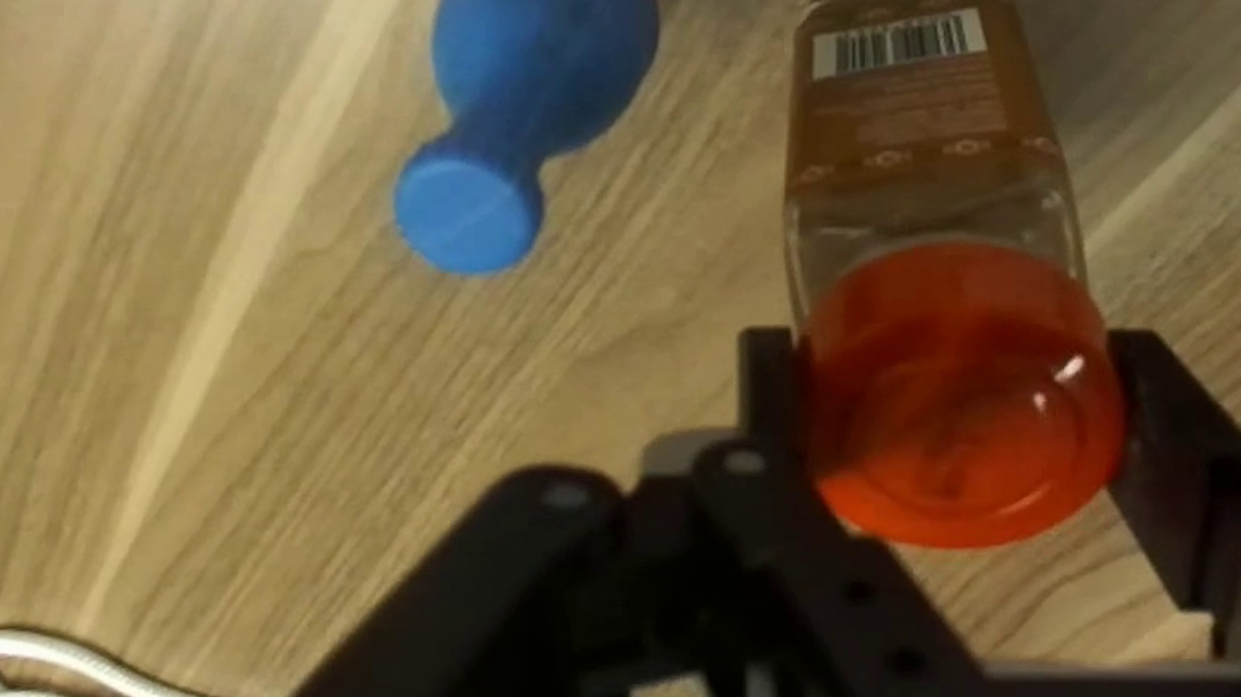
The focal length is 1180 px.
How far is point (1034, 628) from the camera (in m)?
0.340
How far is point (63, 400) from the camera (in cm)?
31.3
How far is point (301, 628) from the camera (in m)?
0.363
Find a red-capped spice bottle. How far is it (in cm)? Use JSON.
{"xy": [965, 408], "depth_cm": 15.1}
